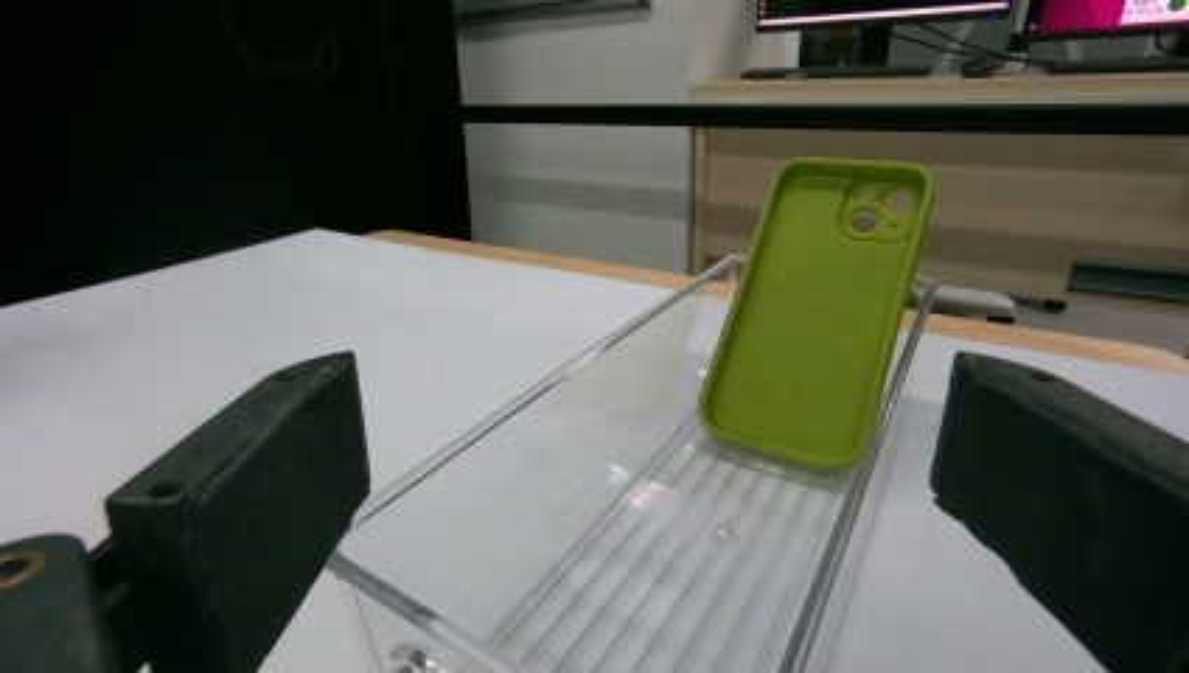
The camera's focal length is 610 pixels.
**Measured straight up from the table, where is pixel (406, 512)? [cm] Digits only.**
5.6

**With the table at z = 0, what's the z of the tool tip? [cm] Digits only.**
11.1

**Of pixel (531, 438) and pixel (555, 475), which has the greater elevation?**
pixel (531, 438)

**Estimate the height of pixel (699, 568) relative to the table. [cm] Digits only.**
0.0

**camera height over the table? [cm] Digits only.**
16.2

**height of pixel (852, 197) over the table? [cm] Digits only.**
10.1

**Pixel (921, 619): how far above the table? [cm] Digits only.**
0.0

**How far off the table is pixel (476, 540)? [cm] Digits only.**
3.3

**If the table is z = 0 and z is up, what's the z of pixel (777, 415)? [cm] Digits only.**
1.8

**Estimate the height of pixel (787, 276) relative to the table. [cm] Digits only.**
6.8

